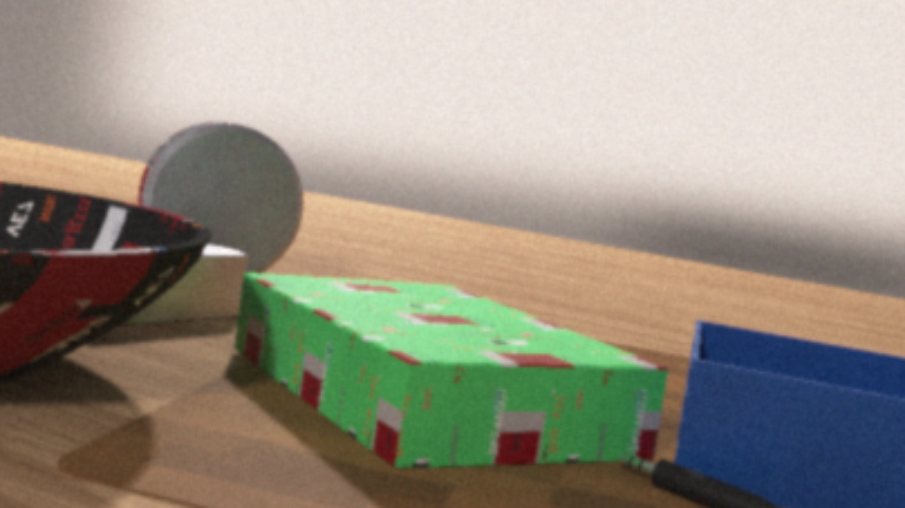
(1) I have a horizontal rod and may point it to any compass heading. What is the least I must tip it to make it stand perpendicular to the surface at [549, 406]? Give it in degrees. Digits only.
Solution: 0
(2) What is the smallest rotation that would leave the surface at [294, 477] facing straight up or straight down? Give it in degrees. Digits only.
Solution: 0
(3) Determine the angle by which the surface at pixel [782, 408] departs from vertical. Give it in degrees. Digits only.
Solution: 0
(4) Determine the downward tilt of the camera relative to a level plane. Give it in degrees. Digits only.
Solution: 6
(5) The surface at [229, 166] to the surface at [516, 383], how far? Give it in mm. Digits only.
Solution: 277
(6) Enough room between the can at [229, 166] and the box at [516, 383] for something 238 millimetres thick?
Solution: nope
